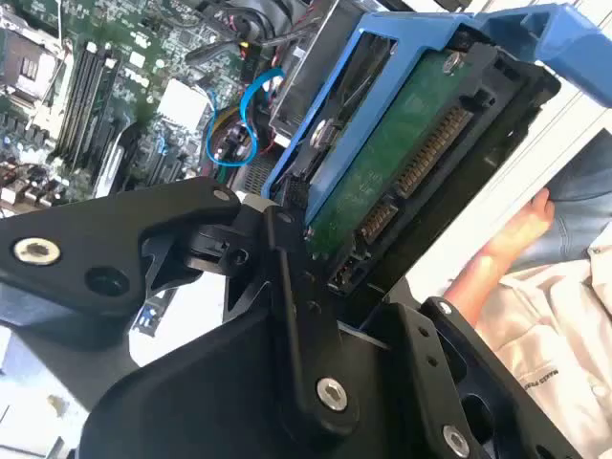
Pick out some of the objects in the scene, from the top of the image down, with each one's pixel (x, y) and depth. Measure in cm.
- green computer motherboard: [148, 41]; 38.8 cm
- blue cable: [273, 73]; 33.1 cm

